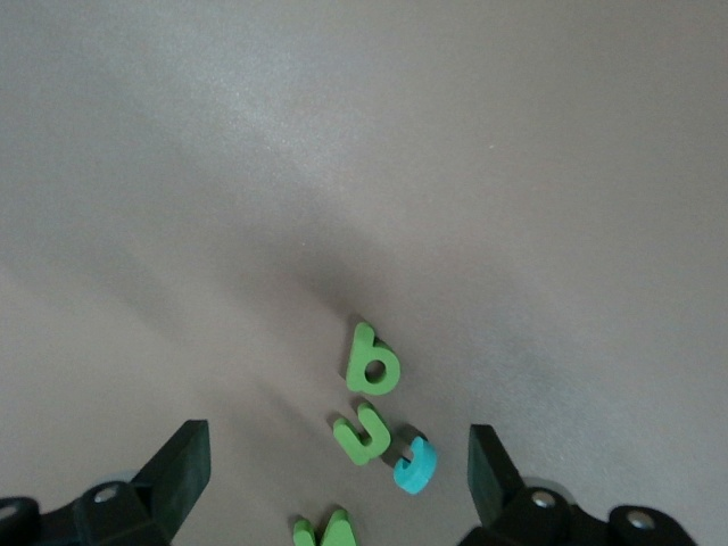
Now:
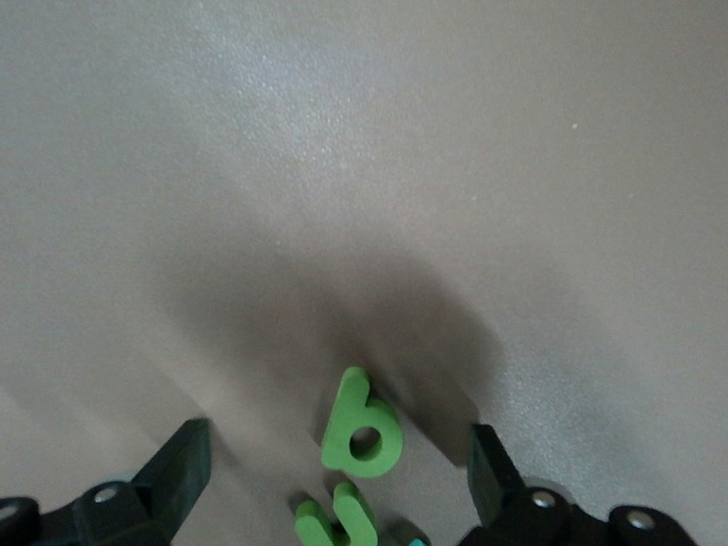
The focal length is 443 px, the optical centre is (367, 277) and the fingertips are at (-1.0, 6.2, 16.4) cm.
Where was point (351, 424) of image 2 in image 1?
[364, 359]
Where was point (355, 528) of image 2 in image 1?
[374, 430]
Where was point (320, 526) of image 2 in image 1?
[351, 432]
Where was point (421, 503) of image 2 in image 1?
[417, 412]
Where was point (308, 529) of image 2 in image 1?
[343, 434]
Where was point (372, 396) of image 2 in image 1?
[377, 339]
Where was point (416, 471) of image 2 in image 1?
[412, 389]
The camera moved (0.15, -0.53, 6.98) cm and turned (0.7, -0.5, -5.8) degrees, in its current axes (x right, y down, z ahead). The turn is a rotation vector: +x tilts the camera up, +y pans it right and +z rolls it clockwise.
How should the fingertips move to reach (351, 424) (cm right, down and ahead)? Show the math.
In image 1: (364, 359)
Lens distortion: small
Without the rotation = (364, 359) rotated by (-0.7, 0.5, 5.8) degrees = (359, 364)
Shift in y = 364 - 424 = -60 px
Pixels from centre = 364 - 277 = 87 px
Depth = (focal length * move down - pixels from centre * move ahead) / shift = (443 * (-0.53) - 87 * 6.98) / (-60) = (-234.79 - 607.26) / (-60) = -842.05 / (-60) = 14.0 cm
Right of the camera = (x - centre x) * depth / focal length = (351 - 367) * 14.0 / 443 = -0.5 cm
Down from the camera = (y - centre y) * depth / focal length = (424 - 277) * 14.0 / 443 = 4.6 cm
Offset = (right, down, depth) - fingertips = (-0.5, 4.6, 14.0) - (-1.0, 6.2, 16.4) = (0.5, -1.6, -2.4) cm
Between the fingers? maybe
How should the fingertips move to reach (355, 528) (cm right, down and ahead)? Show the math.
In image 1: (374, 430)
Lens distortion: small
Without the rotation = (374, 430) rotated by (-0.7, 0.5, 5.8) degrees = (362, 436)
Shift in y = 436 - 528 = -92 px
Pixels from centre = 436 - 277 = 159 px
Depth = (focal length * move down - pixels from centre * move ahead) / shift = (443 * (-0.53) - 159 * 6.98) / (-92) = (-234.79 - 1109.82) / (-92) = -1344.61 / (-92) = 14.6 cm
Right of the camera = (x - centre x) * depth / focal length = (355 - 367) * 14.6 / 443 = -0.4 cm
Down from the camera = (y - centre y) * depth / focal length = (528 - 277) * 14.6 / 443 = 8.3 cm
Offset = (right, down, depth) - fingertips = (-0.4, 8.3, 14.6) - (-1.0, 6.2, 16.4) = (0.6, 2.1, -1.8) cm
Between the fingers? no
